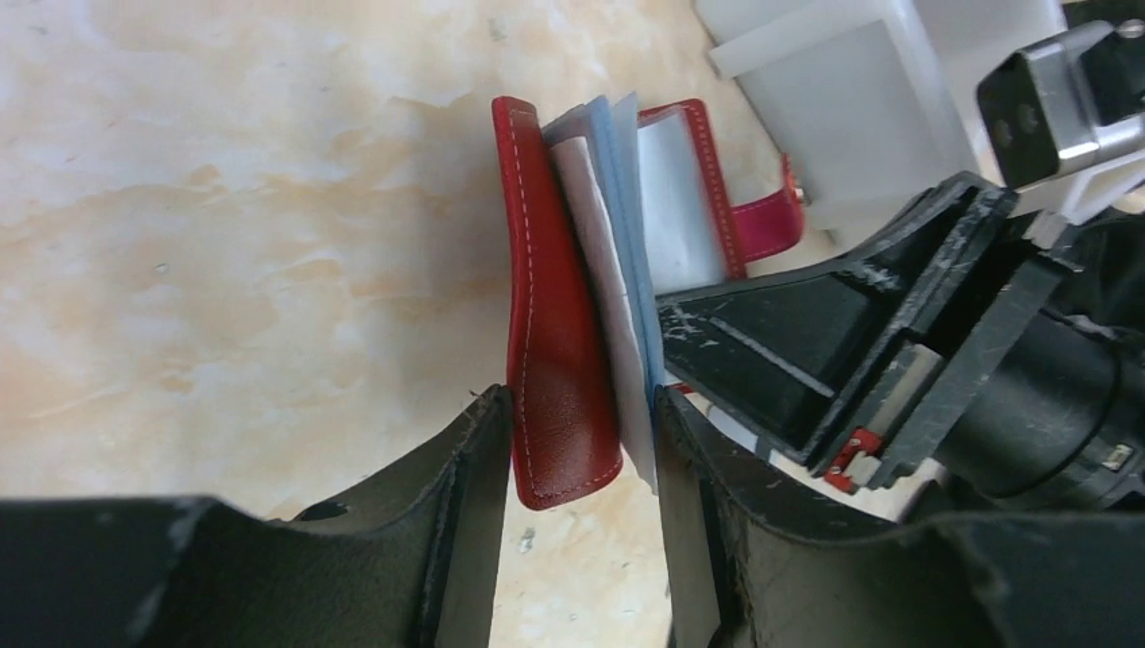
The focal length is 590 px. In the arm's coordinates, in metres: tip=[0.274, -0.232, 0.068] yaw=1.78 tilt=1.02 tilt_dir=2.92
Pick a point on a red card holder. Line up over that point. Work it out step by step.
Red card holder: pixel (566, 439)
Going straight down, the gripper lands at: (578, 399)
Error right in the picture ≈ -0.003 m
Error up in the picture ≈ -0.010 m
Picture right, in the arm's axes = (cos(yaw), sin(yaw)) = (cos(1.78), sin(1.78)) = (-0.208, 0.978)
Picture up, in the arm's axes = (-sin(yaw), cos(yaw)) = (-0.978, -0.208)
Move = error right × picture right + error up × picture up = -0.003 × (-0.208, 0.978) + (-0.010) × (-0.978, -0.208) = (0.010, -0.001) m
Target = tip + move = (0.274, -0.232) + (0.010, -0.001) = (0.284, -0.233) m
Length of the move = √(0.010² + (-0.001)²) = 0.010 m
Lined up already (within 0.02 m)? 0.010 < 0.02, so yes
